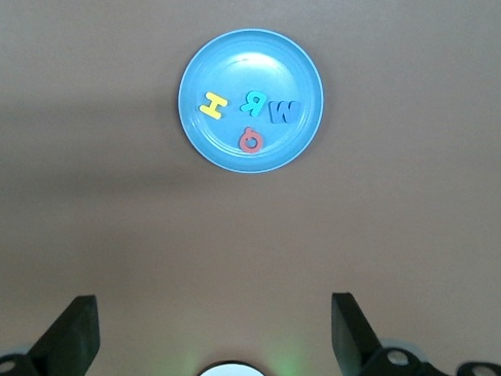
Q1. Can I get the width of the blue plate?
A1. roughly 19.7cm

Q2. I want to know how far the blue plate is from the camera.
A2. roughly 55.4cm

